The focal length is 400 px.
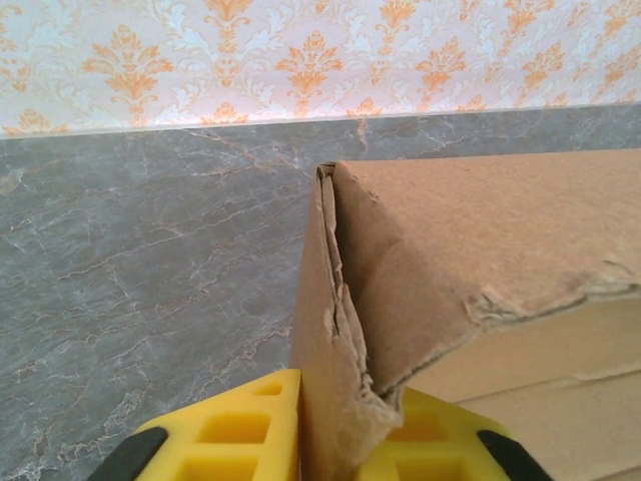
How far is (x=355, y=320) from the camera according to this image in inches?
2.74

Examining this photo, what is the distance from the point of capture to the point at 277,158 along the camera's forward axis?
311mm

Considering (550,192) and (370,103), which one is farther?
(370,103)

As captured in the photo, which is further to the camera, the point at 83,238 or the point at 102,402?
the point at 83,238

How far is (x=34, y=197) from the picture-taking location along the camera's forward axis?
0.800 feet

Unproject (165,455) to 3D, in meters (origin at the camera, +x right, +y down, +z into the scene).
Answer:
(-0.022, 0.031, 0.057)

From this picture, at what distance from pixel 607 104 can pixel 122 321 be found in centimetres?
60.3

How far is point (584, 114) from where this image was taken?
0.47 m

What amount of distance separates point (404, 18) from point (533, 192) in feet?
1.01

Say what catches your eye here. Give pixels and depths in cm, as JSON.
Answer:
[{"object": "paper box", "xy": [481, 251], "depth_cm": 6.6}]

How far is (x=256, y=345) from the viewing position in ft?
0.71

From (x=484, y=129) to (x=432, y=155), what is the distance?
0.09 metres

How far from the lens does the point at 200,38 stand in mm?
288

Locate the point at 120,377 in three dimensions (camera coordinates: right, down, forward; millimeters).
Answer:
(-96, 67, 192)

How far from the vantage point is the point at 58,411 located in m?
0.18

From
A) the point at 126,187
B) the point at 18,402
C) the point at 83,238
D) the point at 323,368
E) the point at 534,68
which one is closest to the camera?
the point at 323,368

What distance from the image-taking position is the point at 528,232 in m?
0.07

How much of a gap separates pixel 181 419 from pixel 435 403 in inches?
1.78
